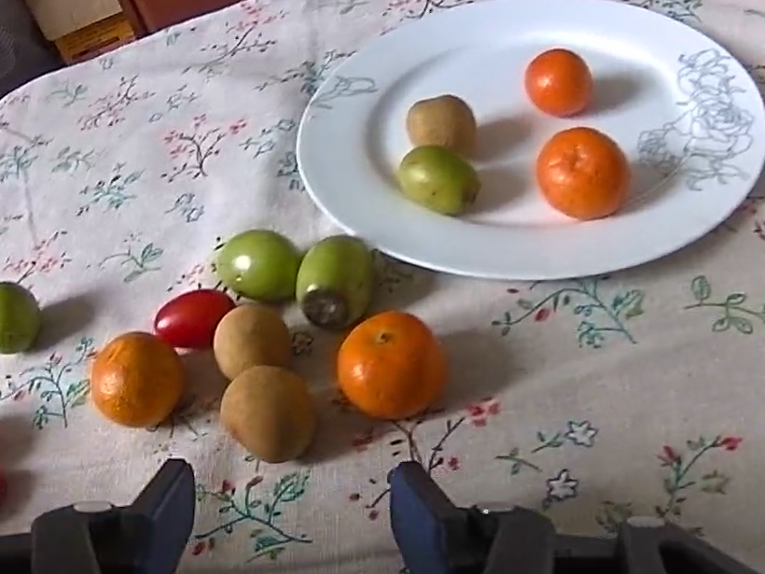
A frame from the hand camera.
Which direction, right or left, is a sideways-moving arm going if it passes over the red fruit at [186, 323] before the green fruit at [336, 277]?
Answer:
right
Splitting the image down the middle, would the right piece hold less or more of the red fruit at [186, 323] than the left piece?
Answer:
less
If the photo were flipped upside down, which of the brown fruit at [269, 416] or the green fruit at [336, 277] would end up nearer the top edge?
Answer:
the brown fruit
